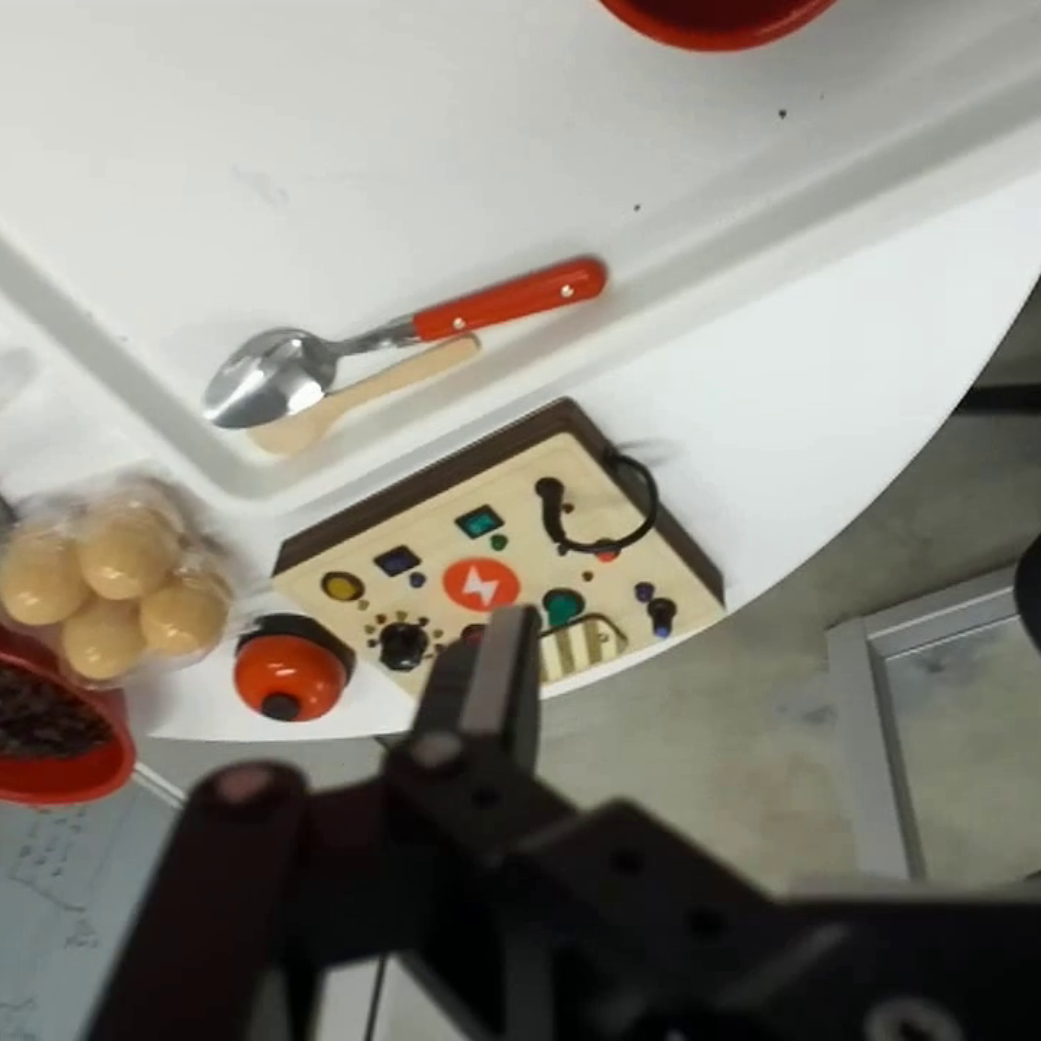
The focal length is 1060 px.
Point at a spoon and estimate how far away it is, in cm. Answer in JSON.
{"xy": [278, 373], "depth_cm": 45.5}
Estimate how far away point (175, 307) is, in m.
0.46
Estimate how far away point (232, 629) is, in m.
0.61
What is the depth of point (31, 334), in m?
0.46
